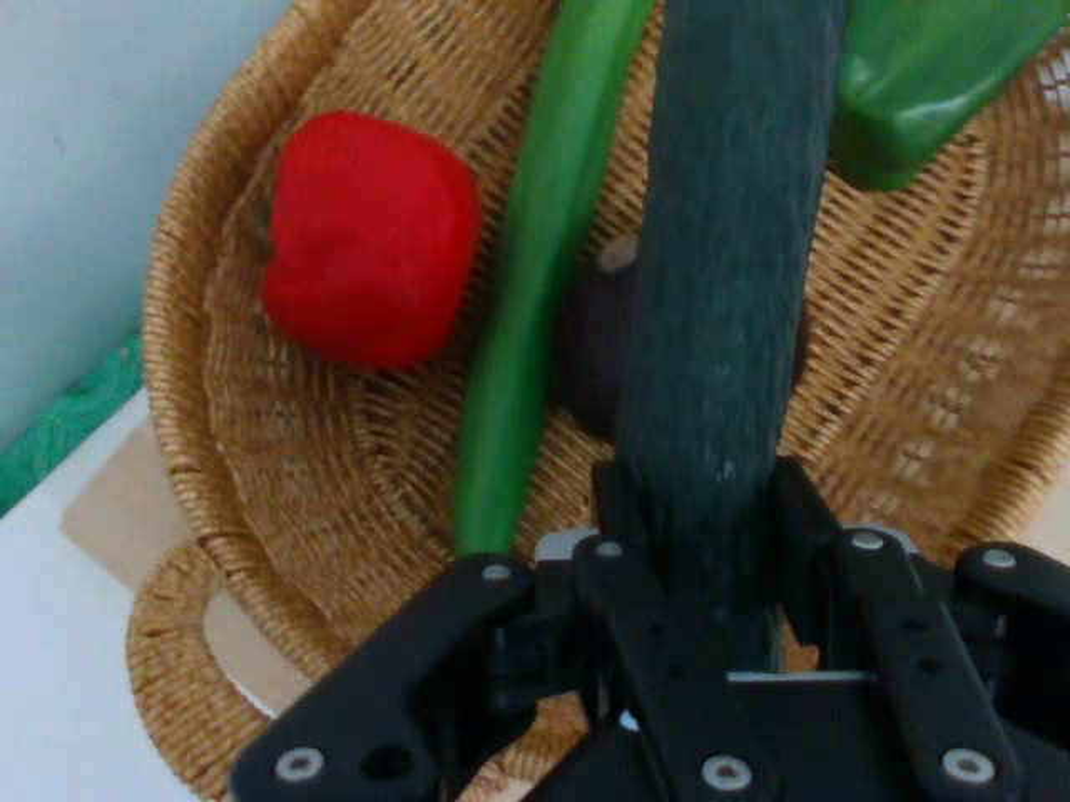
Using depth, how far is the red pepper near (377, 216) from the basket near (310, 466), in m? The distance of the red pepper near (377, 216) from the basket near (310, 466) is about 0.092 m.
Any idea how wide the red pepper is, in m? Width-wise, the red pepper comes in at 0.066 m.
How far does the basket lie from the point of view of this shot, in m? In this image, the depth of the basket is roughly 0.351 m.
